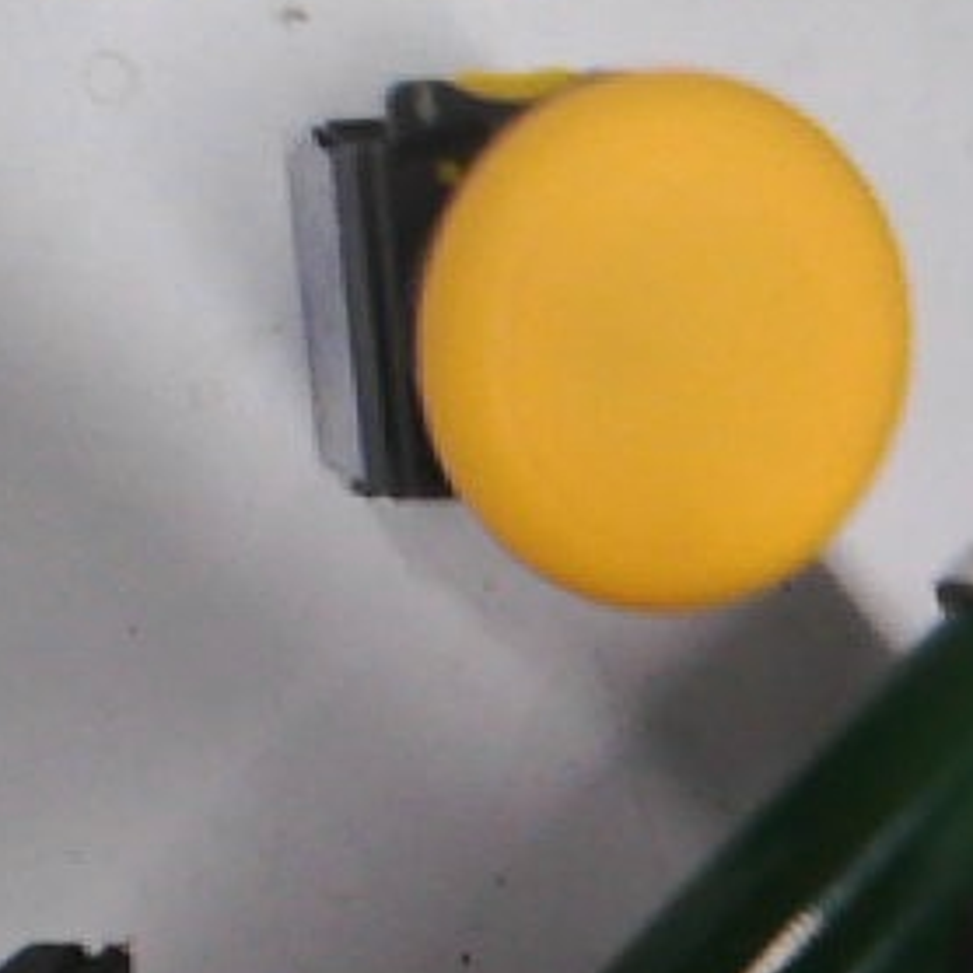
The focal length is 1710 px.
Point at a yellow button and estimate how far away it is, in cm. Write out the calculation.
Pixel: (666, 309)
Edge pixels: (665, 75), (665, 607)
Span in the image = 607 - 75 = 532 px
Actual span ≈ 3.9 cm
Distance from the camera = focal length × actual span / span in the image = 1710 × 3.9 / 532 = 12.5 cm
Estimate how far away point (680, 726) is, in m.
0.22
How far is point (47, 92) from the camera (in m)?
0.18
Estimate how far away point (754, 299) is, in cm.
12.7
